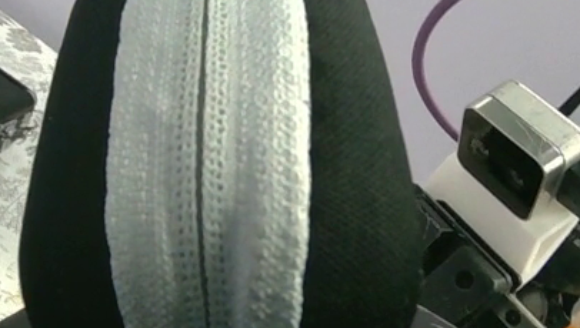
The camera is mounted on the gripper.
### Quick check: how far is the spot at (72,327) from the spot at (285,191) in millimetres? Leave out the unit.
32

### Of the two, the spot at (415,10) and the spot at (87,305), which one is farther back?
spot at (415,10)

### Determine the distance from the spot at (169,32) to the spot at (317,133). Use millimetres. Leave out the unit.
24

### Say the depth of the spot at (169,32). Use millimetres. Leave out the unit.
81

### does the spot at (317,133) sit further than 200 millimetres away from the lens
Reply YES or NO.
NO

